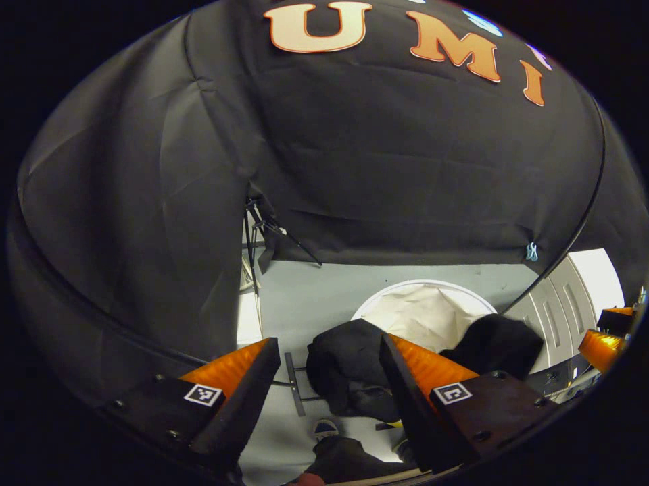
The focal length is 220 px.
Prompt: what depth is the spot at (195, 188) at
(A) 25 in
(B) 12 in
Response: (A)

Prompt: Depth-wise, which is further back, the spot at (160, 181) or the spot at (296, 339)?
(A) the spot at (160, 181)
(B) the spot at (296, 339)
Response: (B)

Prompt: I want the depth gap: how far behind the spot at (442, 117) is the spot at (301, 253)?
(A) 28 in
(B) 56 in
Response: (A)

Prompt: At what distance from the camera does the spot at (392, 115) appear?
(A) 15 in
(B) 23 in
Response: (B)

